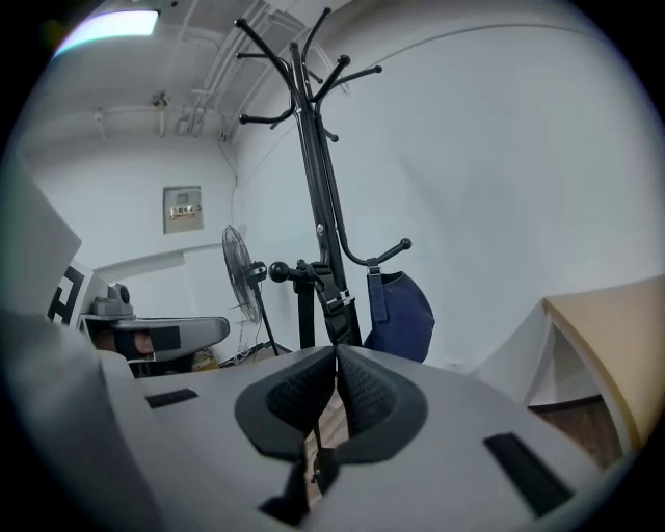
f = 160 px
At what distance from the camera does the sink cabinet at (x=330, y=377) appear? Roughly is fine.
The camera can't see the sink cabinet from here.
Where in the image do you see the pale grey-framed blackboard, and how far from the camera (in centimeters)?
I'd need a view that shows the pale grey-framed blackboard, and this one doesn't.
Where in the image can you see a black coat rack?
(x=312, y=177)
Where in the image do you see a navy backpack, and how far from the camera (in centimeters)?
(x=402, y=313), 23 centimeters
